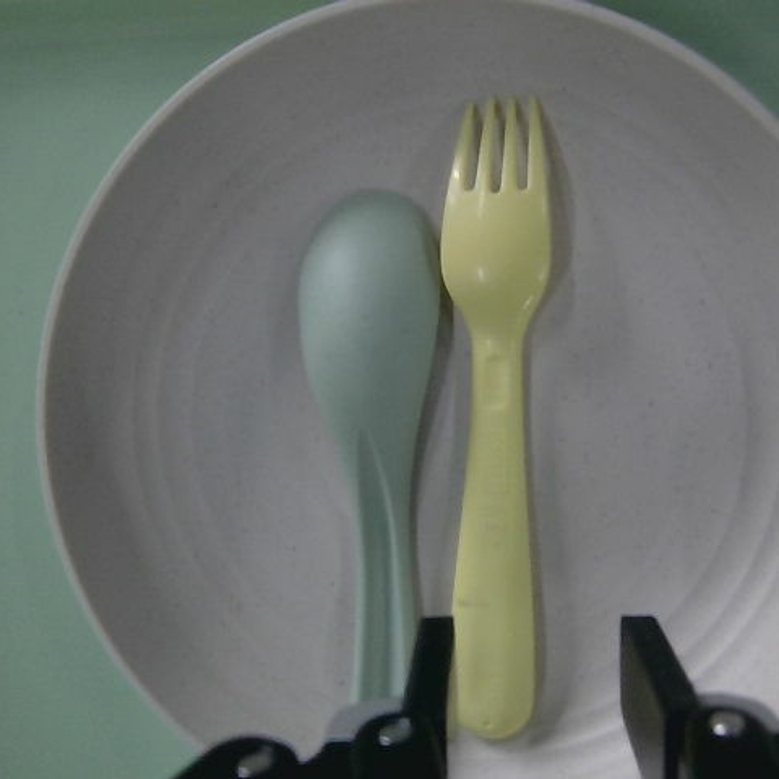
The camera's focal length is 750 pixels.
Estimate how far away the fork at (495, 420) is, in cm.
18.0
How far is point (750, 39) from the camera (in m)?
0.18
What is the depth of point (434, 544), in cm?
19.1
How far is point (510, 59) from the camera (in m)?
0.17
